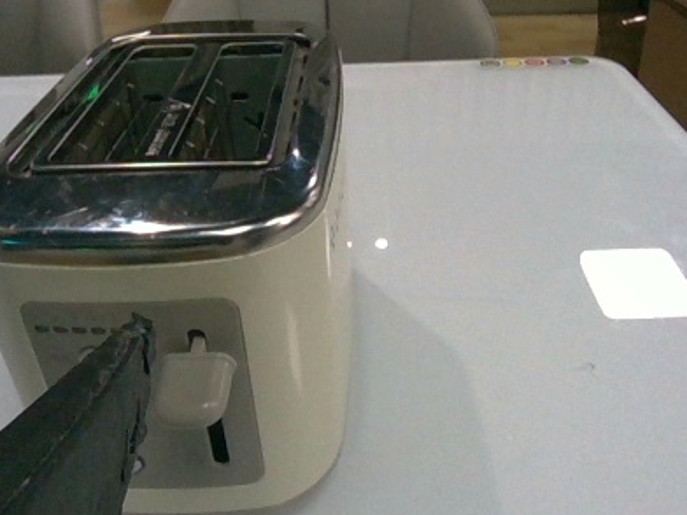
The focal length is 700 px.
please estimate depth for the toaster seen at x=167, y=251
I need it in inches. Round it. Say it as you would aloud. ten inches
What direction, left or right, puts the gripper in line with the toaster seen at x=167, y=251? left
